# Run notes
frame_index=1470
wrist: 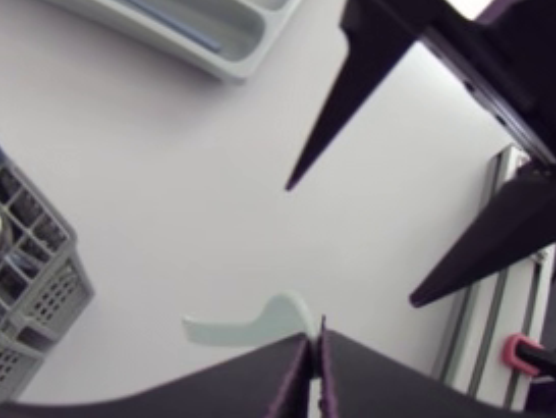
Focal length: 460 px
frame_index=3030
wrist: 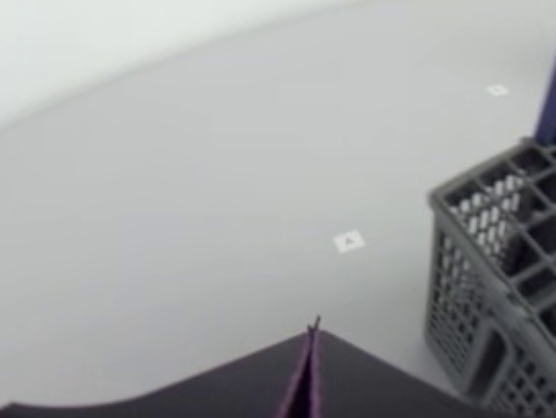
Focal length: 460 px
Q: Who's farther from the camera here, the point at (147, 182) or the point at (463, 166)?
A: the point at (147, 182)
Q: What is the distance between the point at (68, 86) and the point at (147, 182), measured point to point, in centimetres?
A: 27.2 cm
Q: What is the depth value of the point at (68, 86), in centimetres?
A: 56.8 cm
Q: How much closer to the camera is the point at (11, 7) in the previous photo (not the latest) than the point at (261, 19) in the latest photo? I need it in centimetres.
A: 20.3 cm
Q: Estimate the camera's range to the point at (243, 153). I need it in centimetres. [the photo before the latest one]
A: 39.1 cm
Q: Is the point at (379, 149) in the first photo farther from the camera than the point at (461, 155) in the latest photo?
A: yep
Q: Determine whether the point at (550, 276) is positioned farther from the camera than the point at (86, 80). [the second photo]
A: nope
